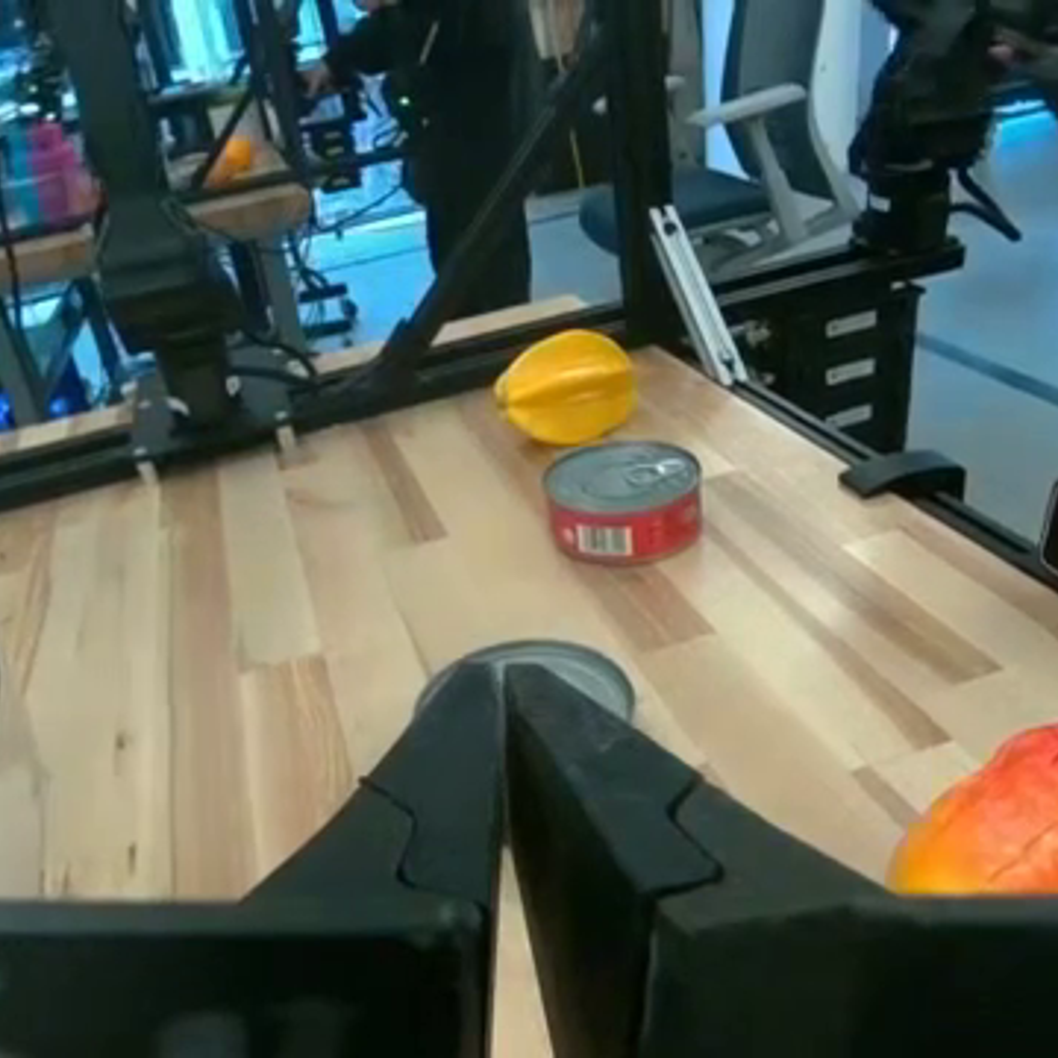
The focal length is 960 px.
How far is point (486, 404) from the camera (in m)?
0.726
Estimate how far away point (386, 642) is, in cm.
47.9
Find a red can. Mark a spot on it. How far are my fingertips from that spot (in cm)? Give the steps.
Where the fingertips would meet: at (509, 704), depth ≈ 11.0 cm
Red can: at (627, 483), depth ≈ 50.7 cm
Ahead = object depth - fingertip depth = 50.7 - 11.0 = 39.7 cm
Right of the fingertips ≈ 10.0 cm
Down from the fingertips ≈ -4.8 cm
Straight-line distance = sqrt(ahead^2 + right^2 + down^2) = sqrt(39.7^2 + 10.0^2 + (-4.8)^2) = 41.2 cm
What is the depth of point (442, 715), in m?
0.090
